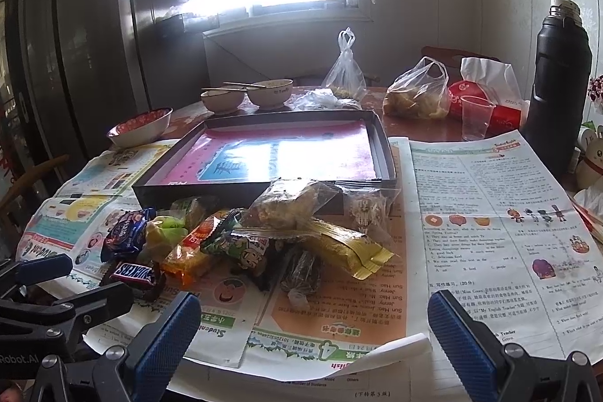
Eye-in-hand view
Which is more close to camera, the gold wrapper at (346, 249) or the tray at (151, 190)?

the gold wrapper

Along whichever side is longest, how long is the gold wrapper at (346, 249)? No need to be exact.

approximately 60 mm

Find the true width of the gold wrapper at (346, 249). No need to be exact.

approximately 28 mm

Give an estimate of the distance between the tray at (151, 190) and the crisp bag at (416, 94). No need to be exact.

approximately 493 mm

